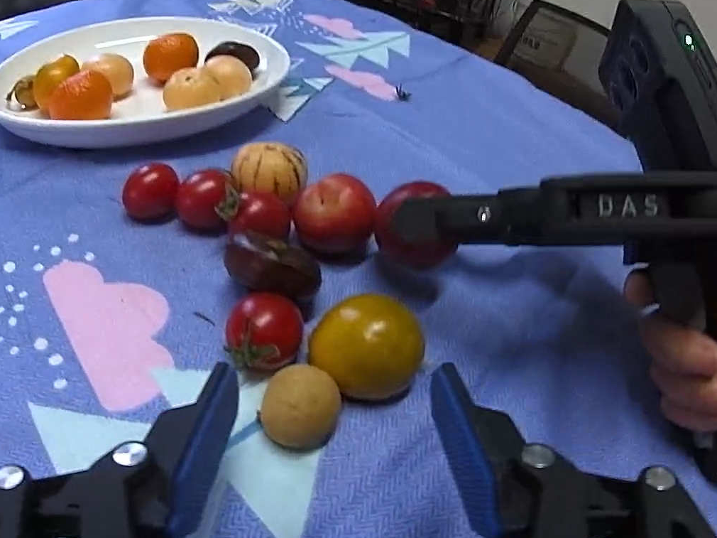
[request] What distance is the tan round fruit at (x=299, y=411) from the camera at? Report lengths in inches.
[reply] Roughly 5 in.
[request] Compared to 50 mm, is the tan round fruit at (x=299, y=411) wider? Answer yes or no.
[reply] No.
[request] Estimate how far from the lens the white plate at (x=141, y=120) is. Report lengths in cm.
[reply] Roughly 22 cm.
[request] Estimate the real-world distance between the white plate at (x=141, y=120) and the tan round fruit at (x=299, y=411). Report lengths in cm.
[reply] Roughly 18 cm.
